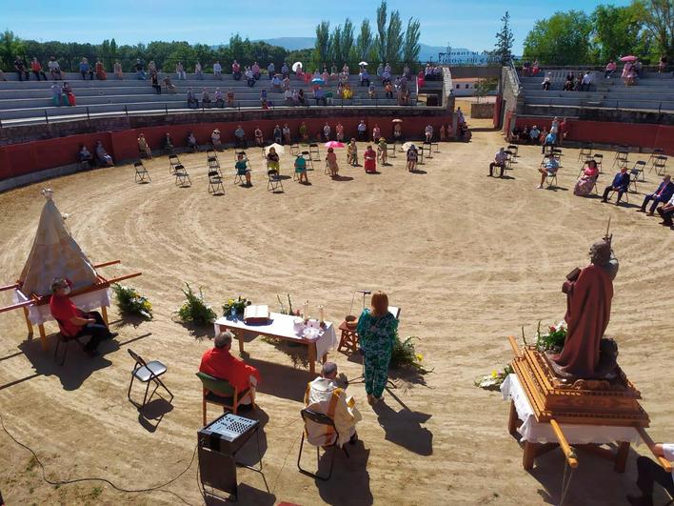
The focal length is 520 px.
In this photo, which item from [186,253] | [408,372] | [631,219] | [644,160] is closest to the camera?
[408,372]

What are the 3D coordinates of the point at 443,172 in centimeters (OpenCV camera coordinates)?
(500, -377, 2456)

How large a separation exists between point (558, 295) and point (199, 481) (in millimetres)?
8947

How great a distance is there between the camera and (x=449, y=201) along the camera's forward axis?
1973cm

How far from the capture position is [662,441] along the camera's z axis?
6.92 metres

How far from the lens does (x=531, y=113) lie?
3397cm

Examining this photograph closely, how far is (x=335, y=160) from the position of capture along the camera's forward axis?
23.4 meters

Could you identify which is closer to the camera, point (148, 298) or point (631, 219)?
point (148, 298)

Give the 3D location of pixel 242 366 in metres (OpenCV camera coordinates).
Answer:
(-1.32, 1.58, 7.25)

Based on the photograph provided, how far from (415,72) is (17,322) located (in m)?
44.4

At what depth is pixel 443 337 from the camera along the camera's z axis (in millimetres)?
10180

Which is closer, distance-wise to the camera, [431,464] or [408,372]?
[431,464]

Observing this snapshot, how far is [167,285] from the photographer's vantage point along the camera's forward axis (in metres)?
12.6

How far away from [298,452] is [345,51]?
256ft

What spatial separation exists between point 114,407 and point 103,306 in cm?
291

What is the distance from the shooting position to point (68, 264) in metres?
9.83

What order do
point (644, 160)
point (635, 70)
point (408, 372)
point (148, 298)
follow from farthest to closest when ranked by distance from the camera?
point (635, 70), point (644, 160), point (148, 298), point (408, 372)

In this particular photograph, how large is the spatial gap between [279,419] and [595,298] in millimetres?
4554

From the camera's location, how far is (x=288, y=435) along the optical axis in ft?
23.8

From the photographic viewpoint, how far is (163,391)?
828 cm

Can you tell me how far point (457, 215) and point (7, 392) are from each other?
1397cm

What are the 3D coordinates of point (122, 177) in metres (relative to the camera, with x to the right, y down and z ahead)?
(-9.71, -3.40, 23.59)

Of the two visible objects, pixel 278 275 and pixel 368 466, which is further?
pixel 278 275
